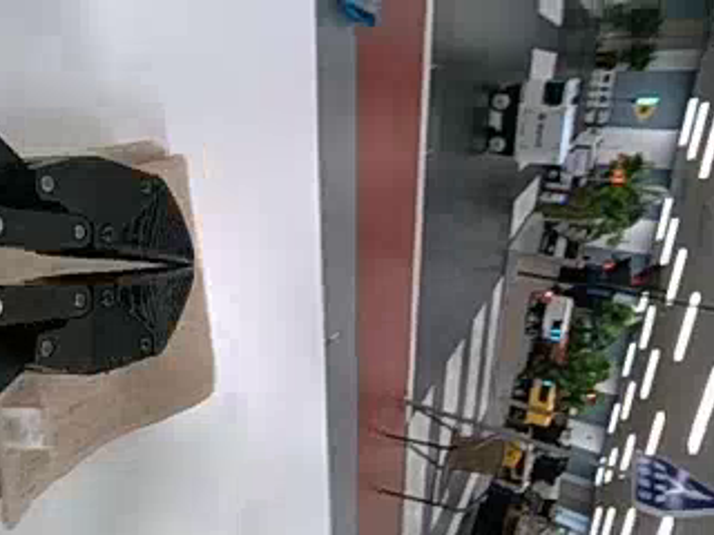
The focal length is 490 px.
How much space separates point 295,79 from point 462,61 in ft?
11.358

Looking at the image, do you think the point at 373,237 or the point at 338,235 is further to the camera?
the point at 373,237

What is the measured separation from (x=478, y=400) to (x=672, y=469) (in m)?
3.196

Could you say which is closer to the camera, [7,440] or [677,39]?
[7,440]

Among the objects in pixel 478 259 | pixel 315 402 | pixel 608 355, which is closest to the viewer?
pixel 315 402

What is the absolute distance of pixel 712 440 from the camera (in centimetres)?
550.1

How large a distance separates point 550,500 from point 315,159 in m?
9.909

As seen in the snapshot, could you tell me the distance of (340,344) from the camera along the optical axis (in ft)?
8.437

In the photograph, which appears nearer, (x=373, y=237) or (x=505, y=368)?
(x=373, y=237)

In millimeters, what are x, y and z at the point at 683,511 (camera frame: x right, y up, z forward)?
(1796, -1346, 2644)

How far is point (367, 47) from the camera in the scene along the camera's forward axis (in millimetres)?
2274

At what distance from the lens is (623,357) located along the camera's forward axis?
9.528 m

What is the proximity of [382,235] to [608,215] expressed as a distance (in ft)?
22.109

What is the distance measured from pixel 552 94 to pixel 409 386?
2.829 meters

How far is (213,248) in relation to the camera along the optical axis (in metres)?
0.398

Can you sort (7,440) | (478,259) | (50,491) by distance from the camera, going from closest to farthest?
(7,440), (50,491), (478,259)

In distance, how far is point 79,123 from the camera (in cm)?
28.0

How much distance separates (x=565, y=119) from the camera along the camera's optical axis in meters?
4.157

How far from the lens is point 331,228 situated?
228.2 cm

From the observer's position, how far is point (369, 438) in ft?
10.311

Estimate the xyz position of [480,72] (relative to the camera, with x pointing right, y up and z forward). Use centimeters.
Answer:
(102.6, 162.4, 400.1)

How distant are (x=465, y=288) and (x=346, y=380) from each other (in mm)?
2205

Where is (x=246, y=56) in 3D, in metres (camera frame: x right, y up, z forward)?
(-0.091, 0.173, 0.393)
